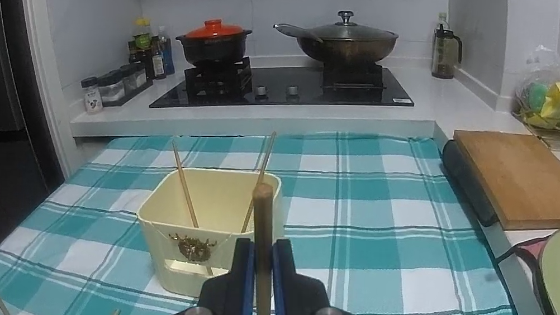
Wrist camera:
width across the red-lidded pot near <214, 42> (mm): 203
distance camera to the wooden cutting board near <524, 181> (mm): 440
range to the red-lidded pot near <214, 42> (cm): 100.0
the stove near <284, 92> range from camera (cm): 99.2
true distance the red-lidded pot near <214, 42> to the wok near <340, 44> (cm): 37.8
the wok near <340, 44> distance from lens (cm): 88.5
